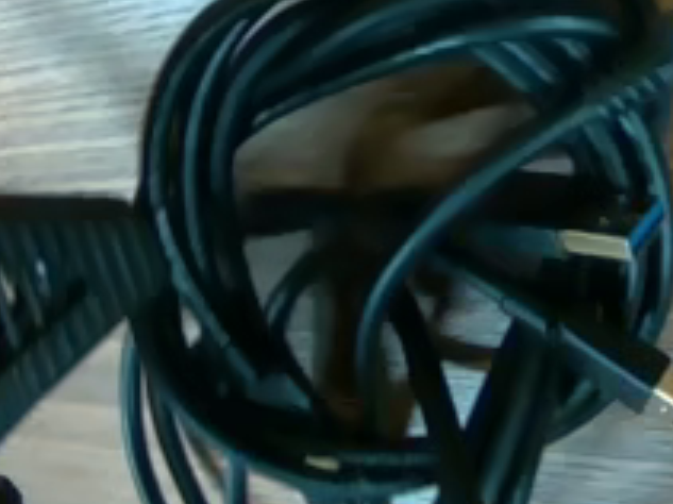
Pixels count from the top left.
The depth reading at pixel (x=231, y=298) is 20 centimeters.
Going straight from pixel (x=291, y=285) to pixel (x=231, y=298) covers 4 centimeters.
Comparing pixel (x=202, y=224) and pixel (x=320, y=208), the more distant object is pixel (x=320, y=208).
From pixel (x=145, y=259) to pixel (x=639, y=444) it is 10 centimeters.
